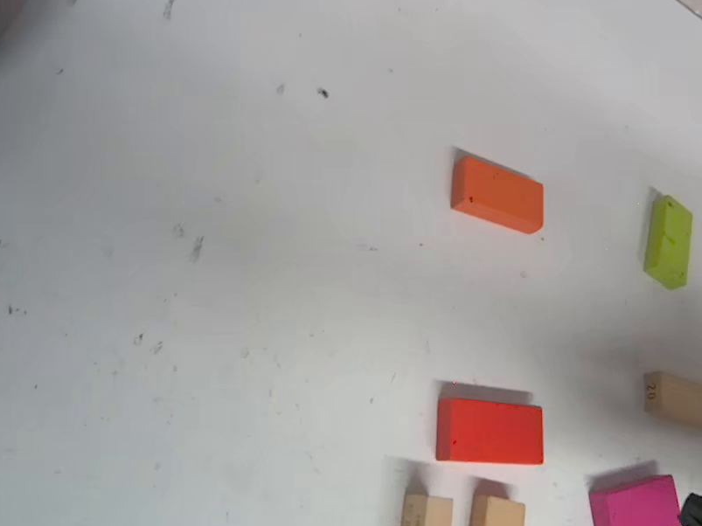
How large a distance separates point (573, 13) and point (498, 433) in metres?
0.321

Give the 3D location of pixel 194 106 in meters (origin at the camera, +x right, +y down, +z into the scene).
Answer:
(-0.074, -0.073, 0.308)

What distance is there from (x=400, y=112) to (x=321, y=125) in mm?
53

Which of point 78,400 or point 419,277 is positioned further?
point 419,277

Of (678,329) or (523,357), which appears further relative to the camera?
(678,329)

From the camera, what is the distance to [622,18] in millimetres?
470

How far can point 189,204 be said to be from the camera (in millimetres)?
295

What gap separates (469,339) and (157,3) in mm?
230

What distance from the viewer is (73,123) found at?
0.285 m

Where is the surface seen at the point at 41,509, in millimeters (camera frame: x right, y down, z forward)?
(-110, 85, 245)

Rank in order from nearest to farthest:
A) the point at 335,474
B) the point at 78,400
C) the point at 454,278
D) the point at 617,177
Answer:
the point at 78,400
the point at 335,474
the point at 454,278
the point at 617,177

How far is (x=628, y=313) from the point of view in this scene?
1.257 feet

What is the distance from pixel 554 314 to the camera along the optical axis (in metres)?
0.358

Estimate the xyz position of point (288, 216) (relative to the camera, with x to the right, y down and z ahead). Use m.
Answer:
(-0.029, -0.023, 0.311)

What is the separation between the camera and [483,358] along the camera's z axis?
0.332m

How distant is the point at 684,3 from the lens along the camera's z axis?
553mm

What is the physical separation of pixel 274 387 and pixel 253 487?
0.134 feet

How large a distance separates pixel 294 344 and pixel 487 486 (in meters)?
0.126

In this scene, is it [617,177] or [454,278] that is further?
[617,177]

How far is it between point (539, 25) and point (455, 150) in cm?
14.2

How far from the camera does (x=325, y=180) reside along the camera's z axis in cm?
32.4

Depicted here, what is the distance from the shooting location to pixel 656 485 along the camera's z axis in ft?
1.104

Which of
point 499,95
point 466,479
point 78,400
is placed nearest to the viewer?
point 78,400
